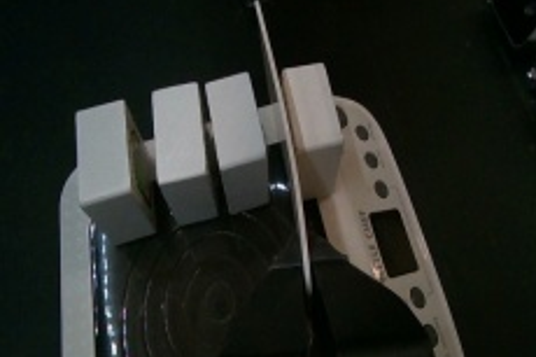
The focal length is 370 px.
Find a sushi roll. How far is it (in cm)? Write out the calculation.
Position in the image: (180, 150)
Edges: (156, 158), (204, 151)
Apparent span = sqrt((204 - 156)**2 + (158 - 151)**2) = 49 px
Actual span ~ 2.3 cm
Depth = focal length * actual span / apparent span = 370 * 2.3 / 49 = 17.4 cm
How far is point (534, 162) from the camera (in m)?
0.249
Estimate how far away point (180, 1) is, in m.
0.281
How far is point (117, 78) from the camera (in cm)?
25.3
